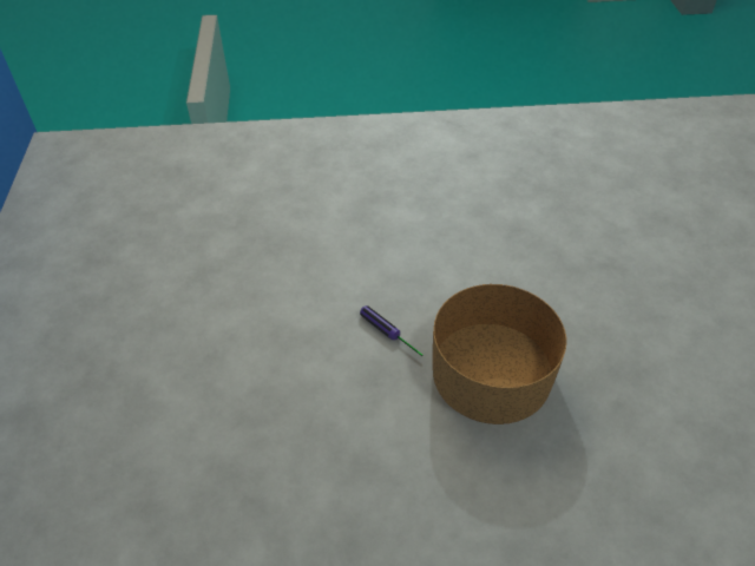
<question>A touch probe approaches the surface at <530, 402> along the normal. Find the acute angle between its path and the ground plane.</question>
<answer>3°</answer>
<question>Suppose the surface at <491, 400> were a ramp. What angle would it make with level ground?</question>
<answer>88°</answer>
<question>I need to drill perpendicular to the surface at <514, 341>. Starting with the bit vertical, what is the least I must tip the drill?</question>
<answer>0°</answer>
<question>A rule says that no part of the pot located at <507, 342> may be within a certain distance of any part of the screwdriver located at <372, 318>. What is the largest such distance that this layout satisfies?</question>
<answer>1.5 cm</answer>
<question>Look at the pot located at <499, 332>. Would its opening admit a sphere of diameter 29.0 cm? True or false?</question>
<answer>false</answer>
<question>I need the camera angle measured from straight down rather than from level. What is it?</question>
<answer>42°</answer>
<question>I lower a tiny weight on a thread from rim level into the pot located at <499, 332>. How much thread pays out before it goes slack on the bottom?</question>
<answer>8.0 cm</answer>
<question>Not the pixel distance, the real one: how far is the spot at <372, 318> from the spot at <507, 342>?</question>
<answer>19.3 cm</answer>
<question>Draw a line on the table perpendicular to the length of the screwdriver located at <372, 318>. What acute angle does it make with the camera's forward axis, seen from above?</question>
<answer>45°</answer>
